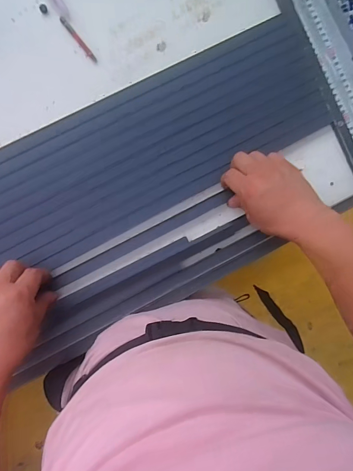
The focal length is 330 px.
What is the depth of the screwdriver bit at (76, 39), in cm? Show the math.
Edge pixels: (60, 16), (96, 63)
Real size ~ 8.0 cm
Apparent size = sqrt((96 - 60)**2 + (63 - 16)**2) = 59 px
Depth = focal length * real size / apparent size = 330 * 8.0 / 59 = 44.7 cm
